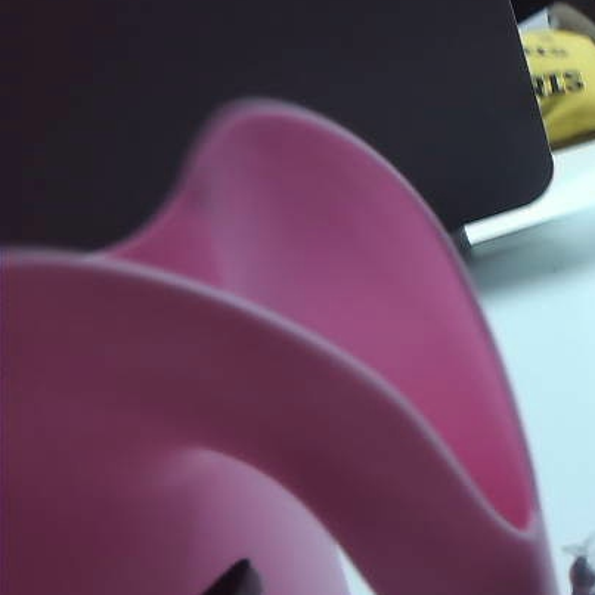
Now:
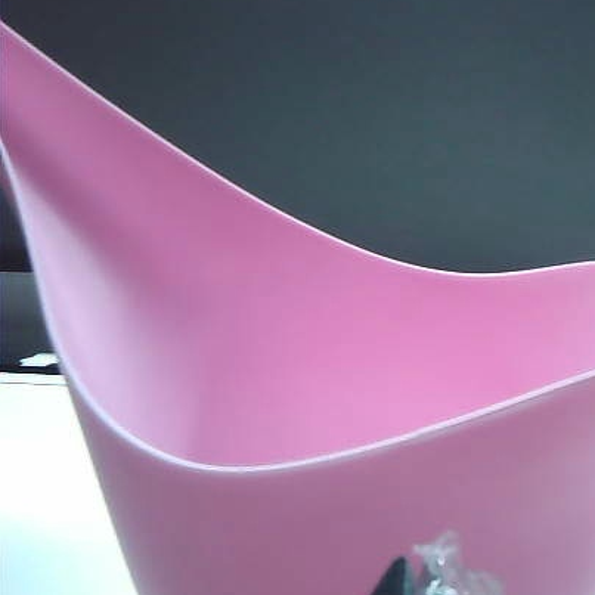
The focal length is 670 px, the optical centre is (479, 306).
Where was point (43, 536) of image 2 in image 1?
out of view
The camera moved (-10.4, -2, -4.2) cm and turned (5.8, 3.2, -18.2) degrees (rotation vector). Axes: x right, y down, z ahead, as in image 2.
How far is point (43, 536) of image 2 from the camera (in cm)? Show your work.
Match in image 1: out of view, so can't triangulate
Estimated depth ≈ 36.8 cm
